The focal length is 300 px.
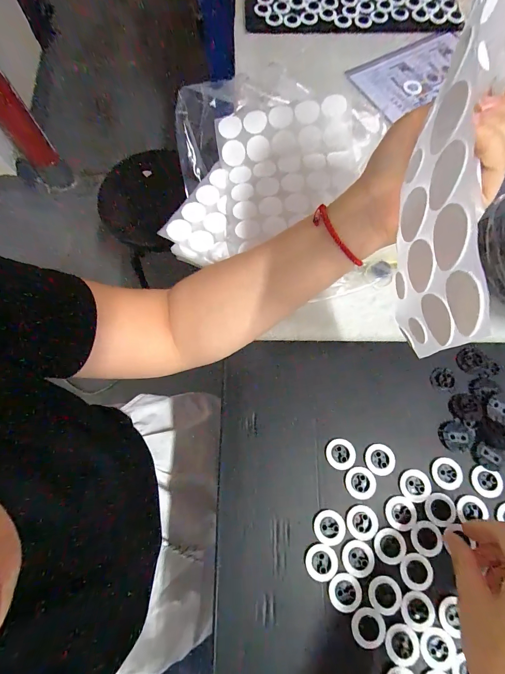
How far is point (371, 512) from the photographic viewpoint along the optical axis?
0.941ft

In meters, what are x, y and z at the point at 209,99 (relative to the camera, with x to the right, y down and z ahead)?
(-0.057, -0.317, 0.407)

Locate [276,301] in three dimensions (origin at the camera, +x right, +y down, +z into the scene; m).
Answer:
(0.022, -0.034, 0.286)

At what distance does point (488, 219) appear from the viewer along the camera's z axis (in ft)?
1.103

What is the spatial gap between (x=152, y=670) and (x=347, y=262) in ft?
1.858

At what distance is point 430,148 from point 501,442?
28.9 cm

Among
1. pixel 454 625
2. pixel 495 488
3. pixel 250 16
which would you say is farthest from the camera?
pixel 250 16

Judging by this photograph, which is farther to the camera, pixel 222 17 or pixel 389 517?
pixel 222 17

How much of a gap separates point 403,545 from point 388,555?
0.054ft

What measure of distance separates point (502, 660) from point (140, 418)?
0.467 meters

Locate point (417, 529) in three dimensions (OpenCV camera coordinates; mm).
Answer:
(153, 178, 282)

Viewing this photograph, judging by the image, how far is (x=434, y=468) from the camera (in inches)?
11.81

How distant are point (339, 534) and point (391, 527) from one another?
49 millimetres

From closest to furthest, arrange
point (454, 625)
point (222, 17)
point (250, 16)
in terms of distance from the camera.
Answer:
point (454, 625) < point (222, 17) < point (250, 16)

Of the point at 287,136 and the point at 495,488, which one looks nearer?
the point at 495,488

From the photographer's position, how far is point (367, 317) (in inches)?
13.97

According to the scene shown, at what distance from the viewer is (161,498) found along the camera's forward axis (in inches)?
17.63

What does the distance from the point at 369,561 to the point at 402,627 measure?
0.053m

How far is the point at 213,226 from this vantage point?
14.85 inches

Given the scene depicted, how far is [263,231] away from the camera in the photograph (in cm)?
35.3

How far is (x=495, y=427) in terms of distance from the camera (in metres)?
0.304

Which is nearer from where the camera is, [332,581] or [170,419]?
[332,581]

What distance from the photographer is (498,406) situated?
1.010 ft
